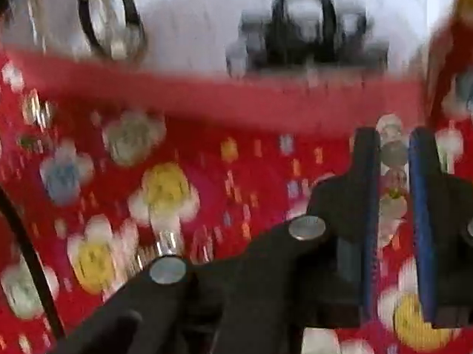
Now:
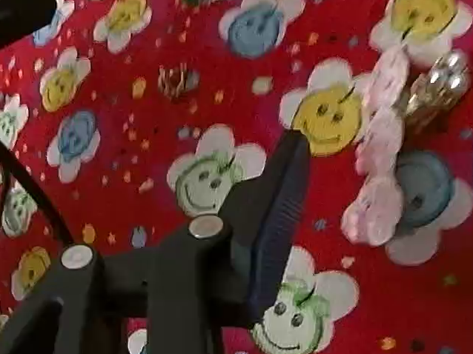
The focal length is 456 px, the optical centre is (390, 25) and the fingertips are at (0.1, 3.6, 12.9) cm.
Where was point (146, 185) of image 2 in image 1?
out of view
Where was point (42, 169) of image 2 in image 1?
out of view
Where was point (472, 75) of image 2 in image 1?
[186, 251]
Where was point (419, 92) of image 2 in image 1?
[144, 259]
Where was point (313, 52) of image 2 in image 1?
[92, 209]
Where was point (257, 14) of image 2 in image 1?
[63, 167]
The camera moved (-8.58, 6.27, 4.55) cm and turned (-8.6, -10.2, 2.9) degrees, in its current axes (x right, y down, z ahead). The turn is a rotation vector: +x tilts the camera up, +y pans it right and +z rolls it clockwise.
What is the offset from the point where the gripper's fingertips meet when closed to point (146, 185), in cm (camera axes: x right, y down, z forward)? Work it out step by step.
Match in image 1: out of view, so can't triangulate
Depth by eye ≈ 15.6 cm
Right of the camera ≈ -9.8 cm
Down from the camera ≈ 6.5 cm
Offset = (right, down, depth) - fingertips = (-9.8, 6.5, 15.6) - (0.1, 3.6, 12.9) = (-9.9, 2.9, 2.7) cm
Would closing now pinch that exact spot? no
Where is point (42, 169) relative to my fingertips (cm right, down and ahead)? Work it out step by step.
Match in image 1: out of view, so can't triangulate
Depth by eye ≈ 16.9 cm
Right of the camera ≈ -17.3 cm
Down from the camera ≈ 7.2 cm
Offset = (right, down, depth) - fingertips = (-17.3, 7.2, 16.9) - (0.1, 3.6, 12.9) = (-17.4, 3.6, 4.0) cm
Would closing now pinch that exact spot? no
